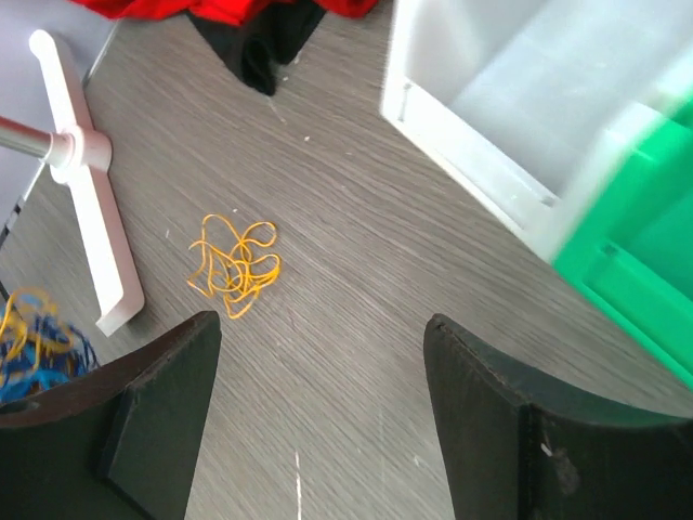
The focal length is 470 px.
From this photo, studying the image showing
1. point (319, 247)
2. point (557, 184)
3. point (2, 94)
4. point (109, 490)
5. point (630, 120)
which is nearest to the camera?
point (109, 490)

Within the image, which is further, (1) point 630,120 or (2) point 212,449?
(2) point 212,449

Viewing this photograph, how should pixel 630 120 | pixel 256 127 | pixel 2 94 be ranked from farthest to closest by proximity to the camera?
pixel 2 94
pixel 256 127
pixel 630 120

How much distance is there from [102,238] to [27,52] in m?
0.282

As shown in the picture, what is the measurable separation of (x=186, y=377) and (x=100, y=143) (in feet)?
1.242

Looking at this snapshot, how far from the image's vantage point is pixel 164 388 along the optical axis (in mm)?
98

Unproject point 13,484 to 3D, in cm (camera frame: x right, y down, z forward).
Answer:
(-3.9, 2.7, 5.3)

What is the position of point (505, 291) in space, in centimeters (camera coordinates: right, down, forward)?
(7.9, 1.6, 23.8)

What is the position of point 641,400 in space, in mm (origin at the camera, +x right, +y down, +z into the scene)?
(126, 60, 203)

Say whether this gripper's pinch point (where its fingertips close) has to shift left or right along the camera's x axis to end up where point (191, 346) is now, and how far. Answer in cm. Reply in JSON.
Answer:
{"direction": "left", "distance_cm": 3.1}

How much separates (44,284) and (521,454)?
18.90 inches

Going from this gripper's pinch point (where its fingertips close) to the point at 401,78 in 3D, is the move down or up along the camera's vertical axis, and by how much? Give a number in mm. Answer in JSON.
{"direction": "up", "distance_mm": 110}

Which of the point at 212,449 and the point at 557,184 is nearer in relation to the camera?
the point at 557,184

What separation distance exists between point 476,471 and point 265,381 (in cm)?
21.3

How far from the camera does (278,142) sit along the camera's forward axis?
330 mm

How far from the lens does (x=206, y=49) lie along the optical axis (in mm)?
388

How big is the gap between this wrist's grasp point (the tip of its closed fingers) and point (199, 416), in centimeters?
4.5

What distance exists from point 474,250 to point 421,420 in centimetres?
9.3

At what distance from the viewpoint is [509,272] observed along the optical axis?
239 mm

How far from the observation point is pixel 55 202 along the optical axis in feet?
1.491

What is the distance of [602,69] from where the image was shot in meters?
0.236

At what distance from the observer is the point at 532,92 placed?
25.1 cm

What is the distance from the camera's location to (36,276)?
0.445 meters

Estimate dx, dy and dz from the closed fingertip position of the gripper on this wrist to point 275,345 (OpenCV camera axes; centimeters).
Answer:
(-3.6, 3.4, 14.7)

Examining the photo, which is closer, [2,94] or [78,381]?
[78,381]

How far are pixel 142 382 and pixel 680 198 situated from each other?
0.224 m

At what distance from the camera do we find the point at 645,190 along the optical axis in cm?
15.9
